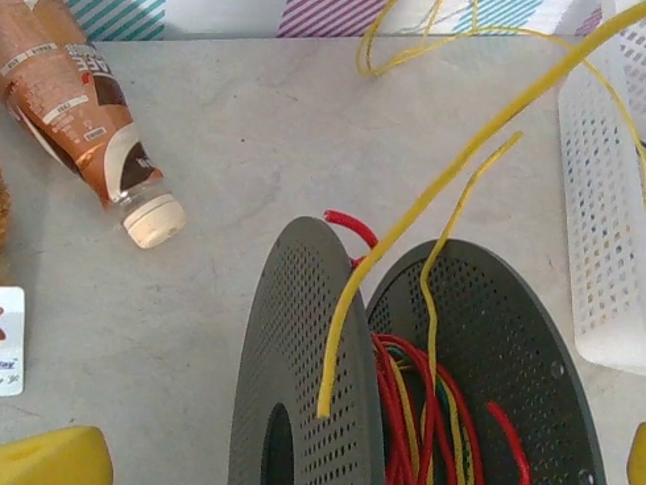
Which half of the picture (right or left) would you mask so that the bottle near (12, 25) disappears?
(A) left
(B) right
(A)
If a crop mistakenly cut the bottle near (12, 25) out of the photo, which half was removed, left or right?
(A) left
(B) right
(A)
